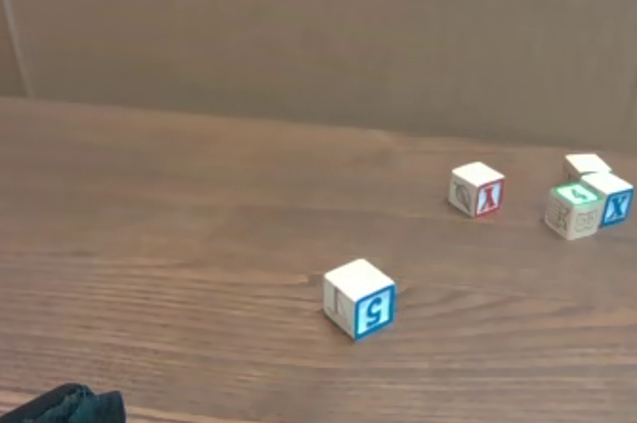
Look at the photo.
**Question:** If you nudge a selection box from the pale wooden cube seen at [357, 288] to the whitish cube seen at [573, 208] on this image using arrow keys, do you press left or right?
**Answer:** right

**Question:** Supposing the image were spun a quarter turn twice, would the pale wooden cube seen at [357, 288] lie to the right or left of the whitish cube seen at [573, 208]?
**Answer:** right

